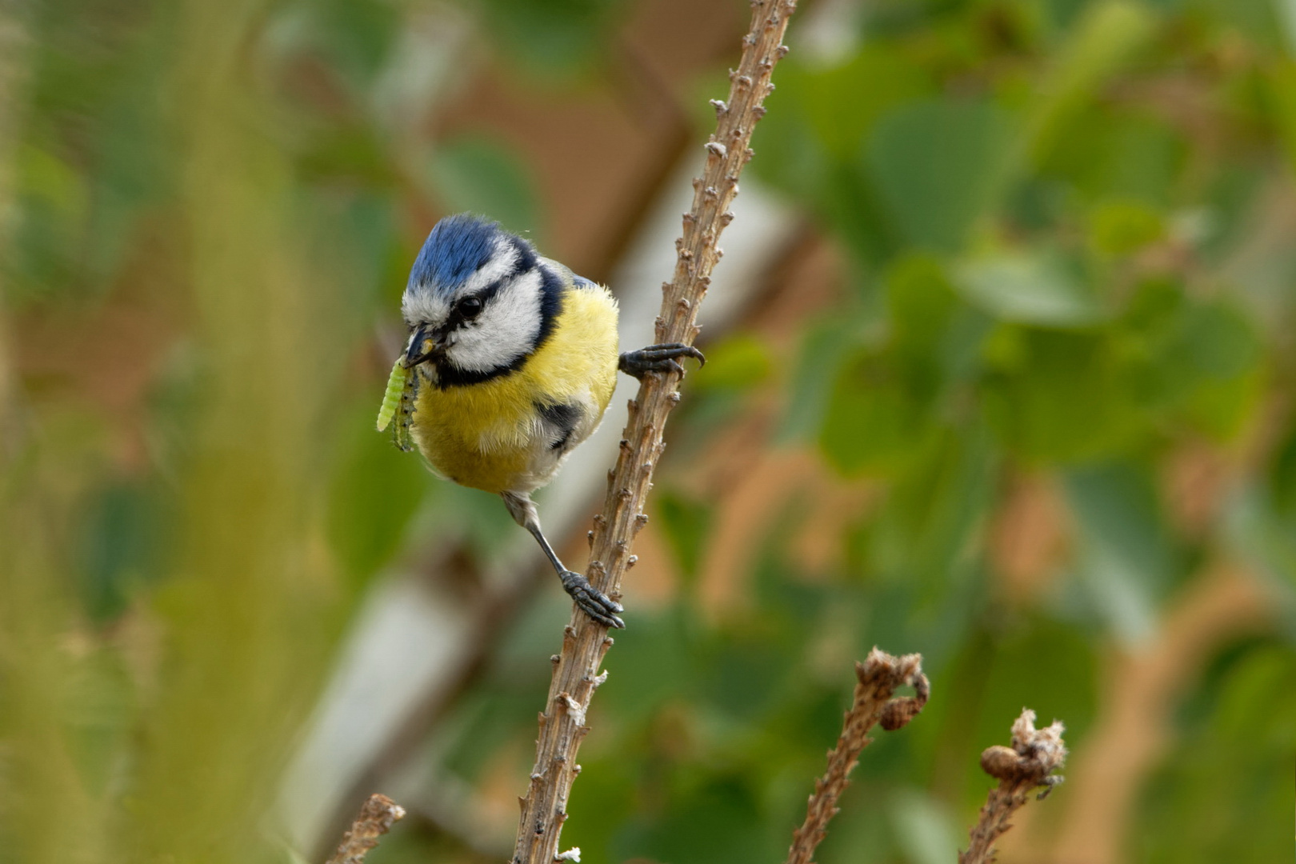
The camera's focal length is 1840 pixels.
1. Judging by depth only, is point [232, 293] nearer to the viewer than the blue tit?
Yes.
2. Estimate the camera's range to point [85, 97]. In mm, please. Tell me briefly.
Estimated at 146 mm.
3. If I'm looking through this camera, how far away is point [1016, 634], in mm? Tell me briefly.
Roughly 378 mm.
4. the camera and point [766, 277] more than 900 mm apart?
No.
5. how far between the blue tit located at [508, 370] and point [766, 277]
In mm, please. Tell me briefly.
It comes to 153 mm.
